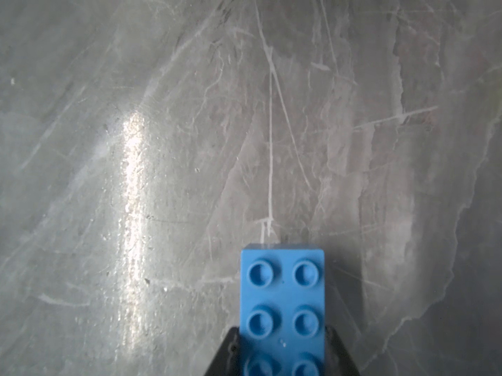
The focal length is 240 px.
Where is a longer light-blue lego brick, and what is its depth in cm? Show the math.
Location: (281, 270)
Edge pixels: (240, 332), (324, 333)
Size in the image = √((324 − 240)² + (333 − 332)²) = 84 px
Actual size ≈ 3.0 cm
Distance = focal length × actual size ÷ size in the image = 240 × 3.0 ÷ 84 = 8.6 cm
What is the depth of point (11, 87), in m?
0.131
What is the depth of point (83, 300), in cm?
12.7
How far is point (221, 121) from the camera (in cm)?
13.4
